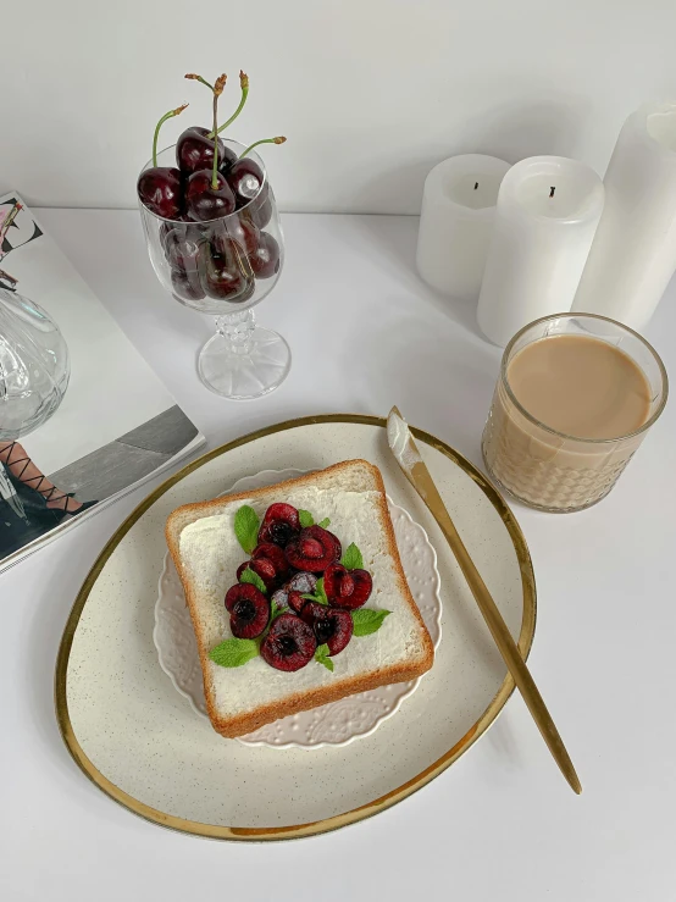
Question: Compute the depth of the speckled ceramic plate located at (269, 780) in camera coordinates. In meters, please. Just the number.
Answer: 0.563

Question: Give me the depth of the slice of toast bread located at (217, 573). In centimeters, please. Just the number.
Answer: 59.5

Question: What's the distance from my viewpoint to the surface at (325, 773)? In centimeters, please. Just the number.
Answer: 56.4

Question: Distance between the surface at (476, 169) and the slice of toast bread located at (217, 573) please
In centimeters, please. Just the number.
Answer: 29.0

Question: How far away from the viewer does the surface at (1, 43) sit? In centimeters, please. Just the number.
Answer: 65.2

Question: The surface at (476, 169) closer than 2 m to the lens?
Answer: Yes

